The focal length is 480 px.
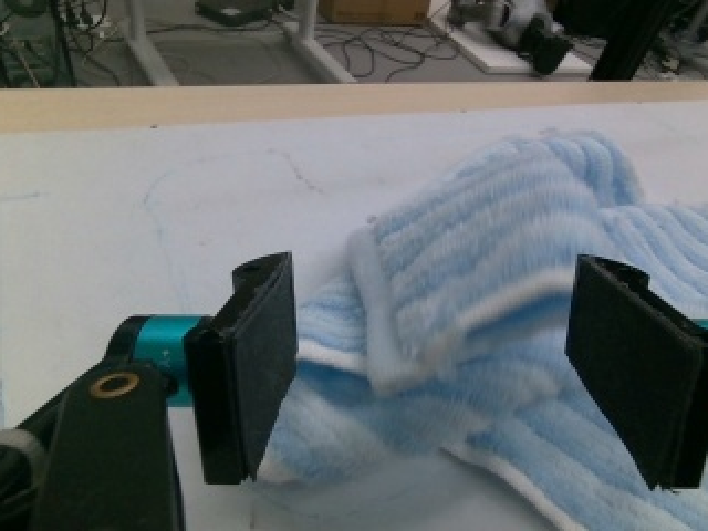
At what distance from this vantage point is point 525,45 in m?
2.19

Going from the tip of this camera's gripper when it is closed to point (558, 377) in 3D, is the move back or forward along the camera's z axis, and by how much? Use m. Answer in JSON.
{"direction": "forward", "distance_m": 0.037}

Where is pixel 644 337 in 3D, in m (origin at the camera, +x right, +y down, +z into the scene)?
(0.046, 0.011, 0.073)

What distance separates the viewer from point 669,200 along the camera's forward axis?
300 mm

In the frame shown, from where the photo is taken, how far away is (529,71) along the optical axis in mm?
2130

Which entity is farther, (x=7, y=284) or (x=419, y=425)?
(x=7, y=284)

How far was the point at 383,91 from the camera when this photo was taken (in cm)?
35.0

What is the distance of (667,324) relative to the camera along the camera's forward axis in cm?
6.9

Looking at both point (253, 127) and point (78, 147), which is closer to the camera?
point (78, 147)

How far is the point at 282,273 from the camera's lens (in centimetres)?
9.5

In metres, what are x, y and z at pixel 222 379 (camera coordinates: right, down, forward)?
(-0.019, 0.016, 0.070)

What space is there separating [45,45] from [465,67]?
61.47 inches

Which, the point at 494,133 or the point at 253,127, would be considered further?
the point at 494,133

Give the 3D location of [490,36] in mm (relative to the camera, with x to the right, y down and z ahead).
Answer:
(670, -1125, 2305)

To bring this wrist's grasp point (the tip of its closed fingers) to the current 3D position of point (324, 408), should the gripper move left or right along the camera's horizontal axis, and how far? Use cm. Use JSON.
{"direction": "left", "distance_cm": 2.6}

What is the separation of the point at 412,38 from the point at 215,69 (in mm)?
1015

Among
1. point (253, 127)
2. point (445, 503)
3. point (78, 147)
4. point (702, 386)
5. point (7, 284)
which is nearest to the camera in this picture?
point (702, 386)

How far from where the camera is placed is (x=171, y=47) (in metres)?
1.70

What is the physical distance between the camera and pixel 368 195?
0.24 m

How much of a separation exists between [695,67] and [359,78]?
225.9 cm

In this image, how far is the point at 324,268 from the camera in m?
0.20

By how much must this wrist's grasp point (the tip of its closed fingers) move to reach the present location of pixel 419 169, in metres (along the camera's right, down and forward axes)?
(0.020, -0.062, 0.156)

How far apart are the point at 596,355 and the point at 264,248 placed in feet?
0.47

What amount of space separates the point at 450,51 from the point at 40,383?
2.35 m

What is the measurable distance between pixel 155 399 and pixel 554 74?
2.50 metres

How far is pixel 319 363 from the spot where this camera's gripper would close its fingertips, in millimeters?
50

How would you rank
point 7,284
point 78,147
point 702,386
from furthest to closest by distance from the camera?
point 78,147
point 7,284
point 702,386
